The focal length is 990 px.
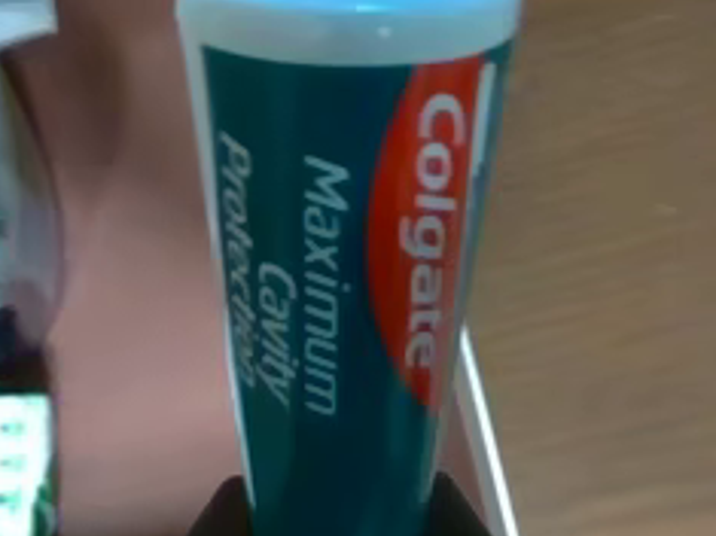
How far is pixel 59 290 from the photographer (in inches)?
11.22

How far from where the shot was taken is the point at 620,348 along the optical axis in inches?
12.49

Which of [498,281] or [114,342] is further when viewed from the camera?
[498,281]

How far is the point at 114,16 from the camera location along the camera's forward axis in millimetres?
300

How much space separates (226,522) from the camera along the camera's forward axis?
78mm

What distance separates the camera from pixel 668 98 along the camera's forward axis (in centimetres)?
33.2

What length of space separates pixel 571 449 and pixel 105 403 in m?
0.140

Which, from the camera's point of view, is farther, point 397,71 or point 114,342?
point 114,342

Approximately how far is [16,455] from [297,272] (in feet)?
0.717

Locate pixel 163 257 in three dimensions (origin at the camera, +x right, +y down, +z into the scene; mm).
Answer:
(-59, -4, 294)

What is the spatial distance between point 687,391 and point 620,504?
4.1 centimetres

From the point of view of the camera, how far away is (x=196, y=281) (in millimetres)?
296

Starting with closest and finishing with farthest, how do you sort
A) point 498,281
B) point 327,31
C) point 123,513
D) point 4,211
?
point 327,31 → point 4,211 → point 123,513 → point 498,281

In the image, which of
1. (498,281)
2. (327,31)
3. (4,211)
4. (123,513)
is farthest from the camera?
(498,281)

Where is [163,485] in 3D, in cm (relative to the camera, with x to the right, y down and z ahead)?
(-5.6, 6.2, 28.7)

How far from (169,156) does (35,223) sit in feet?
0.246

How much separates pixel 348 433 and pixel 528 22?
0.283m

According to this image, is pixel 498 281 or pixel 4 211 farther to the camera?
pixel 498 281

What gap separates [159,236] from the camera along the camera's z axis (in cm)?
29.5

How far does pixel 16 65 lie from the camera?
294 millimetres

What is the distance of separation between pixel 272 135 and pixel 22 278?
170 millimetres

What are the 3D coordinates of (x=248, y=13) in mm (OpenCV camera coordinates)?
(-6, -14, 54)

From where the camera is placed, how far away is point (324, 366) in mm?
63
